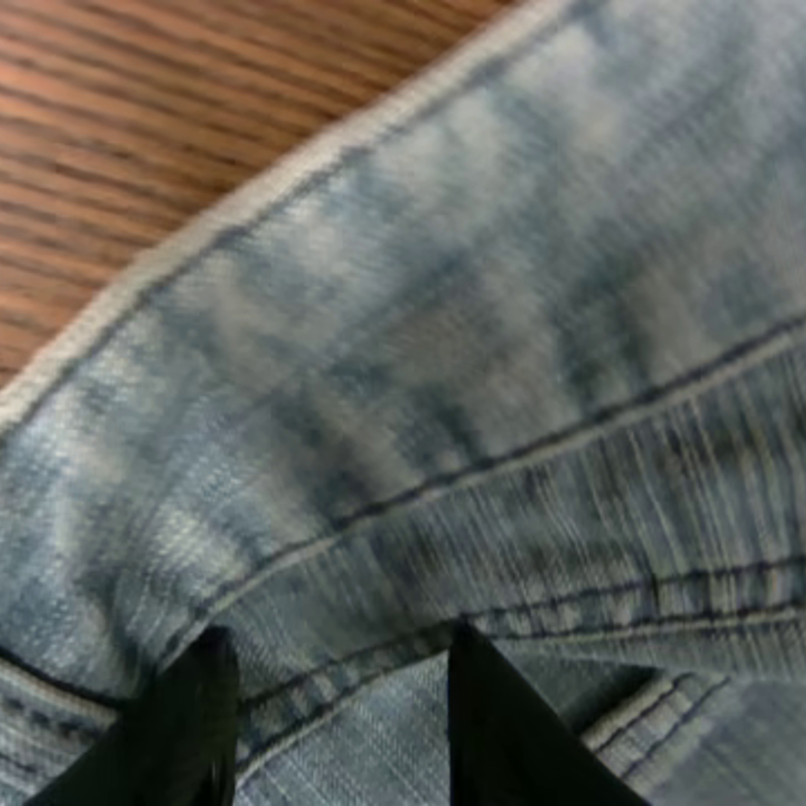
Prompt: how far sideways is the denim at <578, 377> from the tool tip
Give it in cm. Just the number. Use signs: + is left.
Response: -3.3

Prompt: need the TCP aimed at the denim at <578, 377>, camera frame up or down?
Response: up

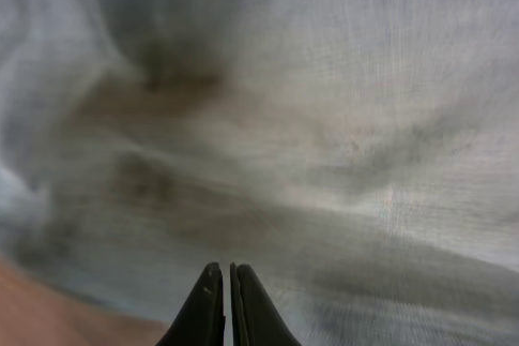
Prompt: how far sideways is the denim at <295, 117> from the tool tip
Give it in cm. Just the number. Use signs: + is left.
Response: -2.6

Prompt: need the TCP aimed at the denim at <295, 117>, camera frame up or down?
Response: up

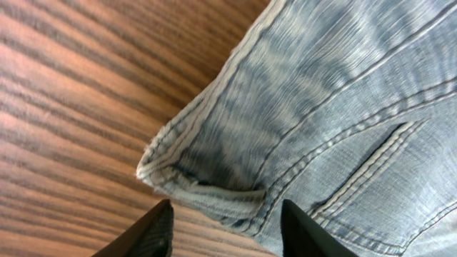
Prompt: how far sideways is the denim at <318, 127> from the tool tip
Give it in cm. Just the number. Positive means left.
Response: -3.4

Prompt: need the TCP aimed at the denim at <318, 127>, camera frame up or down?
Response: up

